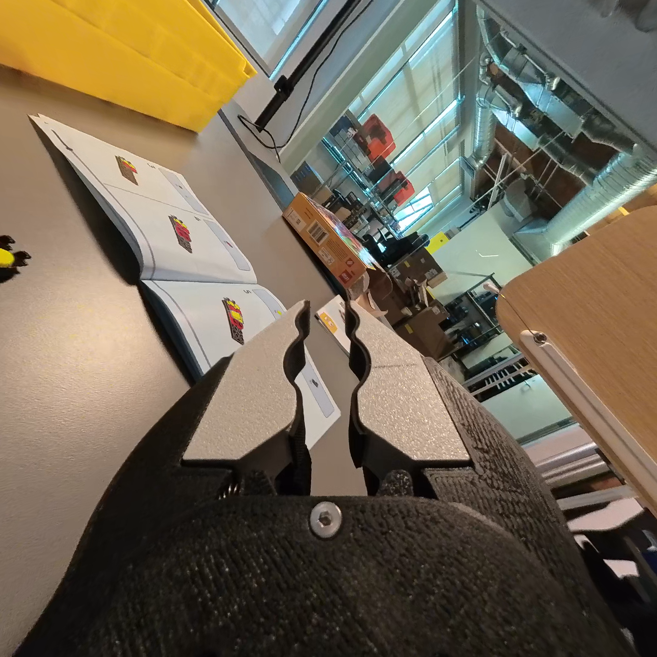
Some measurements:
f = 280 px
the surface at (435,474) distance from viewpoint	6.1 cm
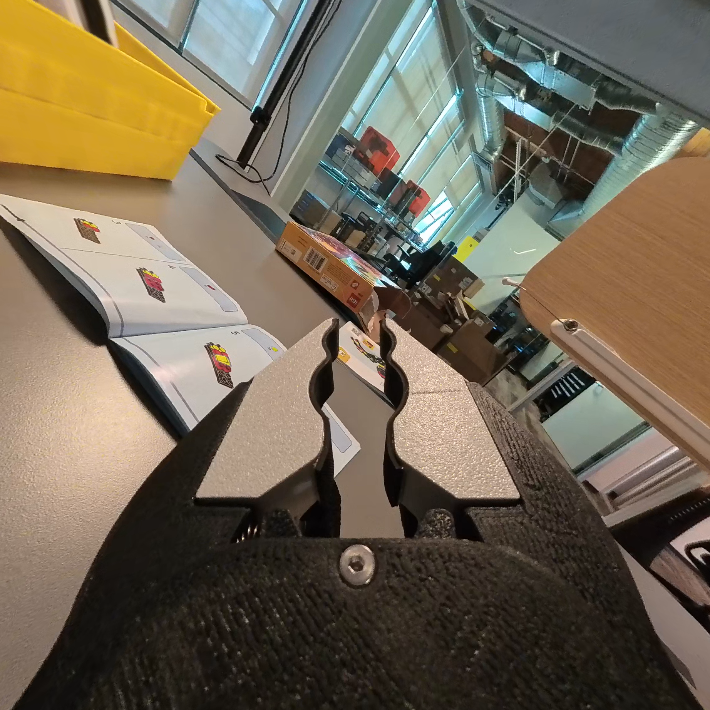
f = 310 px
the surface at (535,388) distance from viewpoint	343.8 cm
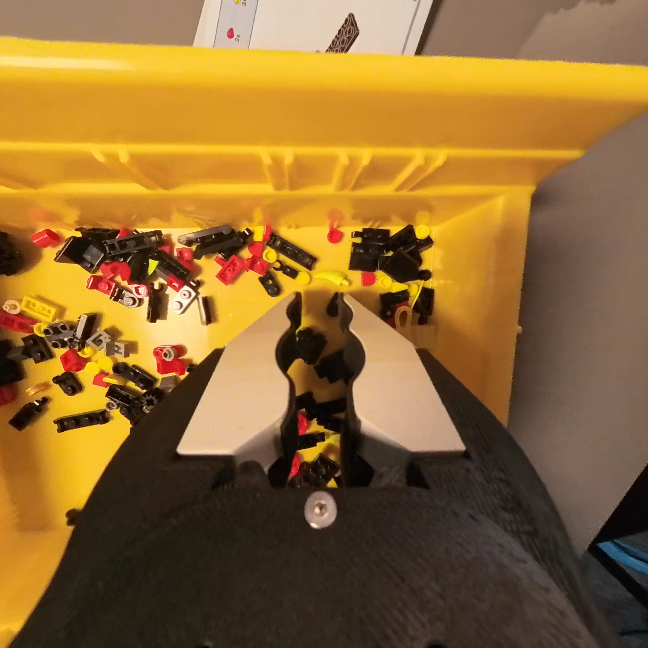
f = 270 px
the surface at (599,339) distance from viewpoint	18.3 cm
